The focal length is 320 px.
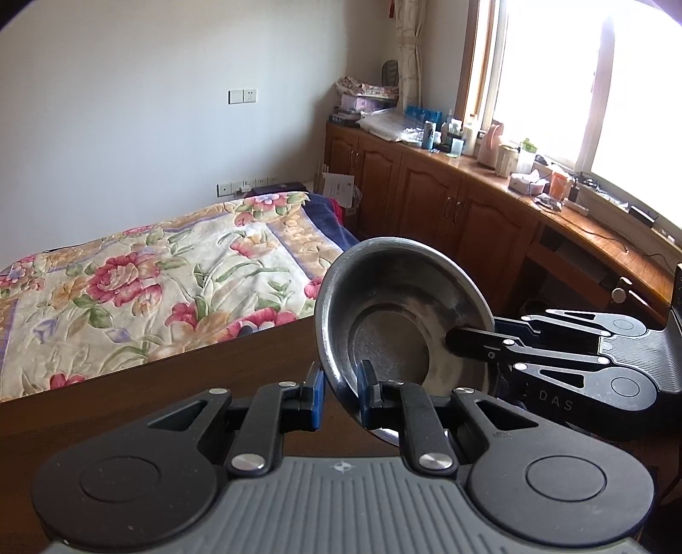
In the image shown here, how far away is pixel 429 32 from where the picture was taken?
137.2 centimetres

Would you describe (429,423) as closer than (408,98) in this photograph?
Yes

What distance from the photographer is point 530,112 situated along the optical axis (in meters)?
1.26

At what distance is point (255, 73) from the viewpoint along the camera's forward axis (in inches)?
58.54

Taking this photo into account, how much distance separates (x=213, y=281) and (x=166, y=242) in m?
0.33

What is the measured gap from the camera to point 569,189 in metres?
1.06

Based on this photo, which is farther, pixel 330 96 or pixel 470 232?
pixel 330 96

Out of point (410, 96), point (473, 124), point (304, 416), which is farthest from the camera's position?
point (410, 96)

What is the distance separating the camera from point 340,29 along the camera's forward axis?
151.9 cm

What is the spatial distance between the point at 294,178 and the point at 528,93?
1596 mm

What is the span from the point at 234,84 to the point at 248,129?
12.43 inches

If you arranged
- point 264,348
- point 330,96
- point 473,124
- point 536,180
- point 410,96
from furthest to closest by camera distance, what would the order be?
point 330,96, point 410,96, point 473,124, point 536,180, point 264,348

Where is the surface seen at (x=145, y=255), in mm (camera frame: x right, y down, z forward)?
(-691, -144, 926)

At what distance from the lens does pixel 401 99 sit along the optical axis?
1.65m

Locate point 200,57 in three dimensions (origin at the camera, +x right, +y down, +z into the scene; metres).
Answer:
(-0.823, -1.347, 1.257)

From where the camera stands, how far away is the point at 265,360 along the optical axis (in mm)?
347

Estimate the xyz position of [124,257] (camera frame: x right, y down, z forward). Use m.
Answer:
(-0.774, -0.139, 0.903)

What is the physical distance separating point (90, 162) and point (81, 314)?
1212 mm

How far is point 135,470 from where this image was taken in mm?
49

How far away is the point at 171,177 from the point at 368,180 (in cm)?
118.8

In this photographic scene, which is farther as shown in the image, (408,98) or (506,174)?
(408,98)

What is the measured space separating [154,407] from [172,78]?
71.68 inches

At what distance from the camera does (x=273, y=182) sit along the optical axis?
79.09 inches
